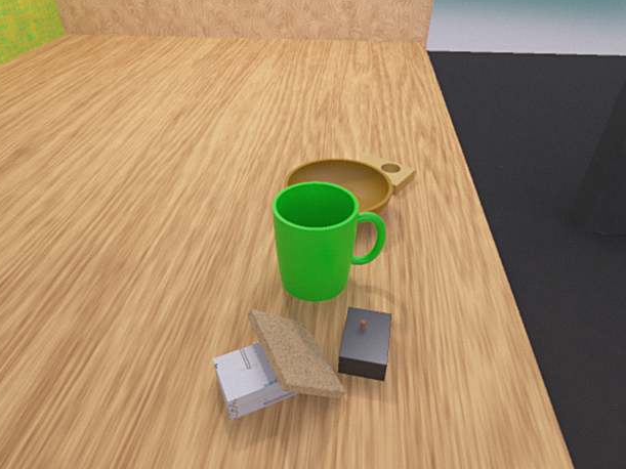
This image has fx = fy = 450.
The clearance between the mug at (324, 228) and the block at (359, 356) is 34 millimetres.
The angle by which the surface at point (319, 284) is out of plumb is 5 deg.
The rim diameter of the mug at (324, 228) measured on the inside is 81 millimetres.
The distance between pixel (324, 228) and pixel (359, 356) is 120 millimetres.
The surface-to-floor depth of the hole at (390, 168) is 12 millimetres.
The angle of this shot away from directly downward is 52 deg.
